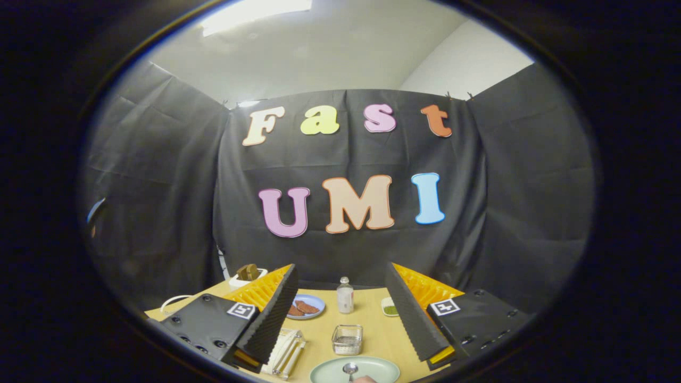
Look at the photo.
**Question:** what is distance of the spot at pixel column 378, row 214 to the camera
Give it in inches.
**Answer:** It's about 33.6 in away.

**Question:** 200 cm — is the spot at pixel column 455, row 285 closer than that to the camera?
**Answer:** Yep.

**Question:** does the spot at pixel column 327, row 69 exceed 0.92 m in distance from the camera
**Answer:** Yep.

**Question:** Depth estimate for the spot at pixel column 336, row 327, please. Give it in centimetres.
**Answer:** 44.6 cm or so.

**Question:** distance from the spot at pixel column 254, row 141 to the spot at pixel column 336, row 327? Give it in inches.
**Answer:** Roughly 46.0 in in a straight line.

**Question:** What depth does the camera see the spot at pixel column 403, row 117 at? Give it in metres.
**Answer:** Looks like 0.898 m.

